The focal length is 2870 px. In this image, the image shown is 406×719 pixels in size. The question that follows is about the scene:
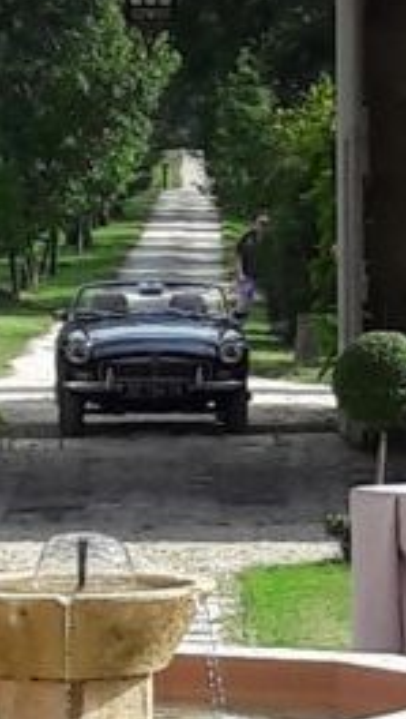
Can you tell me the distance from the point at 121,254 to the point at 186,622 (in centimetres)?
6504

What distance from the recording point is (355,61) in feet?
71.1

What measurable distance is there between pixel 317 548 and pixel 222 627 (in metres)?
3.56

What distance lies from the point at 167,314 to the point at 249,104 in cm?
2746

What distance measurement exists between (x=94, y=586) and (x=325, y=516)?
906cm

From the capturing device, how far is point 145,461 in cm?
2093

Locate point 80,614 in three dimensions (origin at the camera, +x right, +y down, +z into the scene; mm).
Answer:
(-346, 719, 8081)

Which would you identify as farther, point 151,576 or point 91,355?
point 91,355

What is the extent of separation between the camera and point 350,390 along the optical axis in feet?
50.9

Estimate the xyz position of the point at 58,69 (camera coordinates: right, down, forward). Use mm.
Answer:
(-2218, -4442, 44284)

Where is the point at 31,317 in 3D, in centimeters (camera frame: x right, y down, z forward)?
(-292, -72, 4885)

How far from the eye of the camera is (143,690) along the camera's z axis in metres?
8.28

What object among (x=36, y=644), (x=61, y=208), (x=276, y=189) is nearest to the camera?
(x=36, y=644)

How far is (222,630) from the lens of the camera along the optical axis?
12.0 m

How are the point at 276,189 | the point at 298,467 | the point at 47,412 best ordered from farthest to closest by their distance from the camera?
1. the point at 276,189
2. the point at 47,412
3. the point at 298,467

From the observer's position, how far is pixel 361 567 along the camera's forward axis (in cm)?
1055

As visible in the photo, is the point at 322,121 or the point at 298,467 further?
the point at 322,121

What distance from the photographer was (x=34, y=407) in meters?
28.0

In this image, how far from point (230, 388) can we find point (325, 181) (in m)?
5.92

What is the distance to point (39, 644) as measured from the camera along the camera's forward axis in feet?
26.6

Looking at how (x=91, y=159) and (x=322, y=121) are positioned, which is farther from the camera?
(x=91, y=159)

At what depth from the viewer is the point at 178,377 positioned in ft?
76.7

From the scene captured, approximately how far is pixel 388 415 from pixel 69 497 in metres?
3.79
